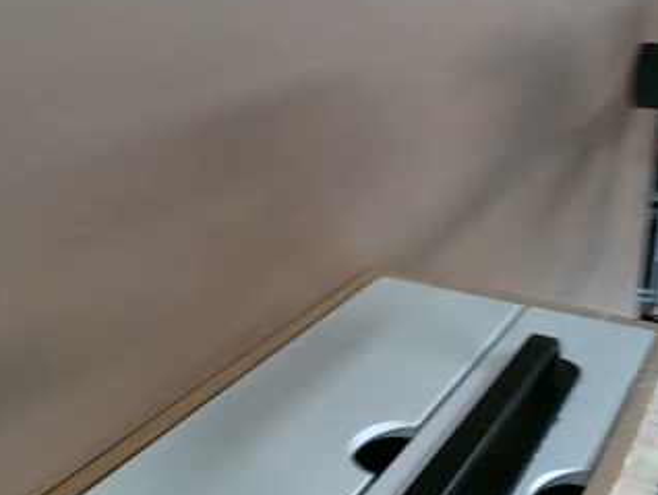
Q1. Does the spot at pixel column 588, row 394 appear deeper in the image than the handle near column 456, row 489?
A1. yes

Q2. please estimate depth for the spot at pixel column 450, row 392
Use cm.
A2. 39.8

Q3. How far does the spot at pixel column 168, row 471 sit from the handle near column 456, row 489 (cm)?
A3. 13.9

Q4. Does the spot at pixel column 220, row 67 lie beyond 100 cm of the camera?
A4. no

